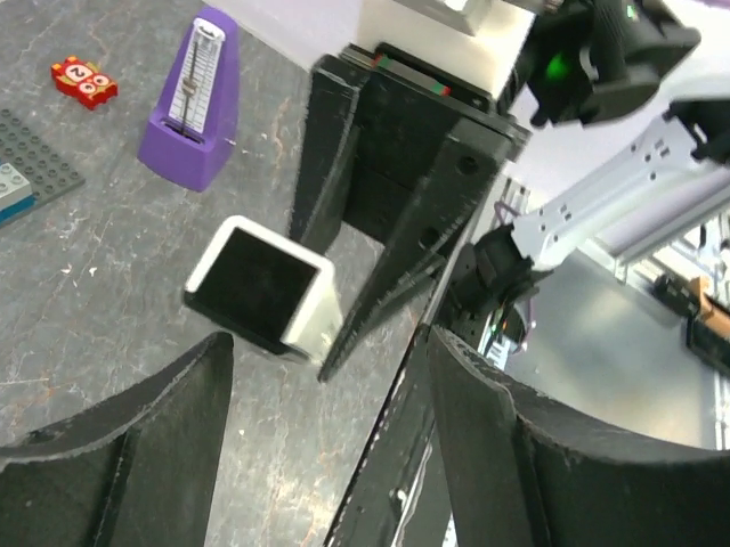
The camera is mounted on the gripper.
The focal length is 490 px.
Camera-to-spot at <138, 225> range (cm)? Format: JSON
=> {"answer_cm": 55.7}
What's the length of the vector from the spot at <202, 455> to the spot at <684, 349> (cm)? Format: JSON
=> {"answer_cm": 96.8}
How far would I have to move to get from the spot at <566, 108> to the spot at <285, 386> in a straight line (cm)? Format: JSON
=> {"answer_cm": 39.5}
